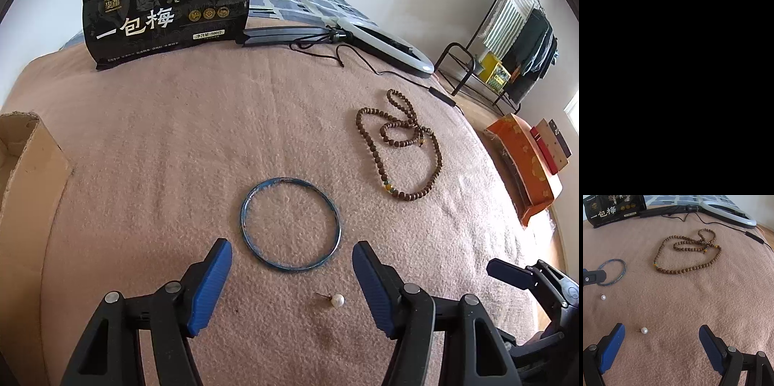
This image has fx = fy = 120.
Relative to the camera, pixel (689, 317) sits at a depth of 15.6 cm.
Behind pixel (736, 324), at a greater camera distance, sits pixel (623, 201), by 13.5 cm.
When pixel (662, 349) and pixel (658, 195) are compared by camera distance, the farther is pixel (658, 195).
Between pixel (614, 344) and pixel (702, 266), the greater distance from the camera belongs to pixel (702, 266).
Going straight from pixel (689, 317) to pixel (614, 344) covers 10.4 cm.
